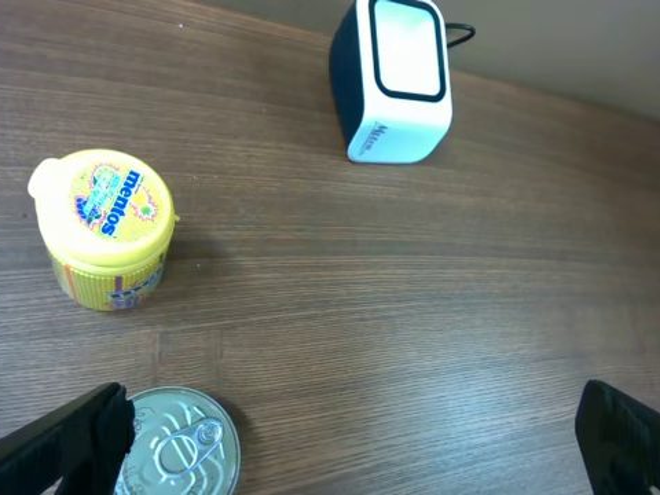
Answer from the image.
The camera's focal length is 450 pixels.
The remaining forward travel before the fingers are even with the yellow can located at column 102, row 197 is 11 centimetres.
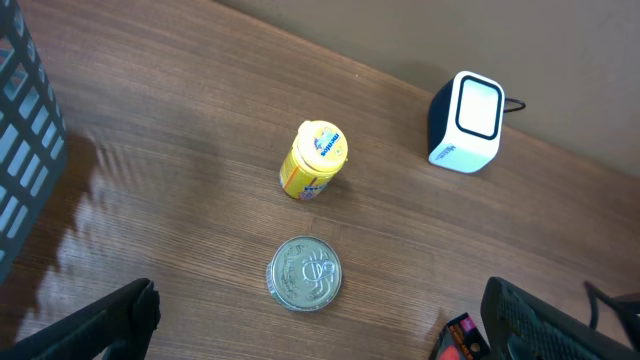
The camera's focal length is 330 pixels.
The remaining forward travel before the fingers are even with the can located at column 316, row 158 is 22 centimetres.
